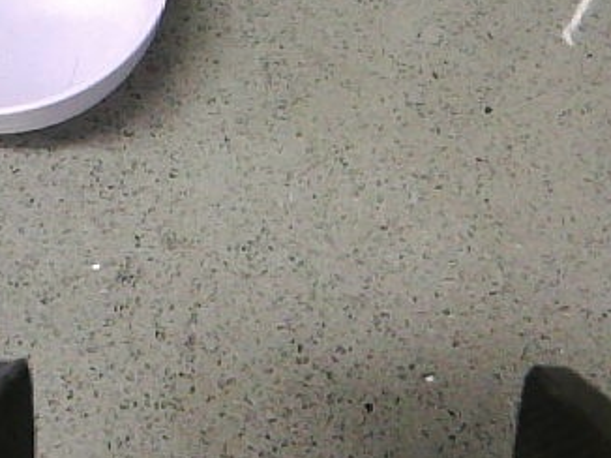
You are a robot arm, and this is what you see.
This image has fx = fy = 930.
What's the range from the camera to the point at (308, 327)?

Seen from the camera, the point at (308, 327) lies at a depth of 14.0 inches.

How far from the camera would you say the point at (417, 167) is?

The camera's distance to the point at (417, 167) comes out to 15.2 inches.

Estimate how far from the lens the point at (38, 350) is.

From the look of it, the point at (38, 350) is 13.5 inches from the camera.

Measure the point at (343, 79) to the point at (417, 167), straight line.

The estimated distance from the point at (417, 167) to the point at (343, 79) is 2.0 inches.

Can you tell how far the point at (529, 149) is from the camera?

The point at (529, 149) is at a depth of 15.5 inches.

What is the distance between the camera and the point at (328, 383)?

In this image, the depth of the point at (328, 383) is roughly 13.8 inches.

